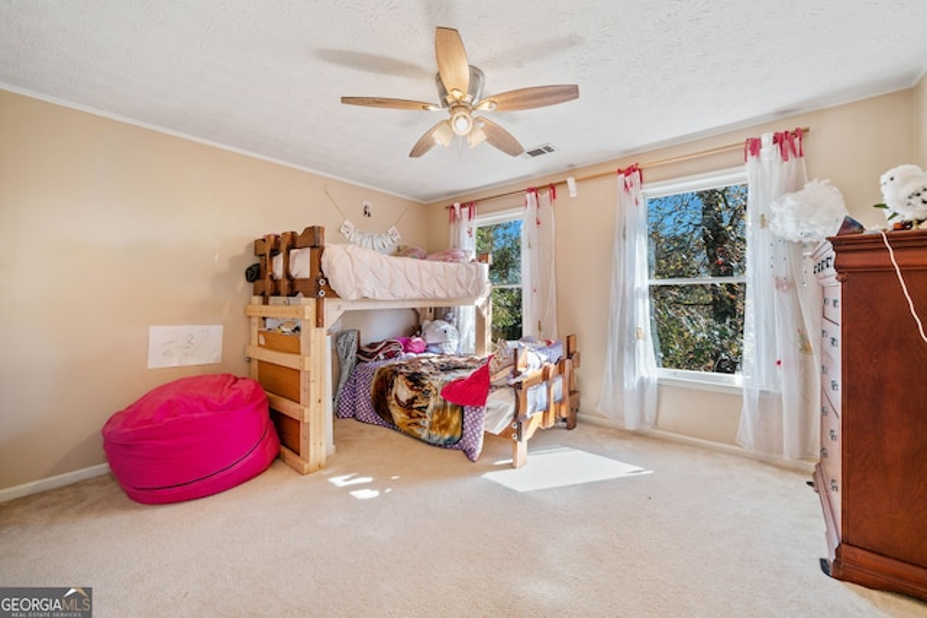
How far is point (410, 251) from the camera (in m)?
3.630
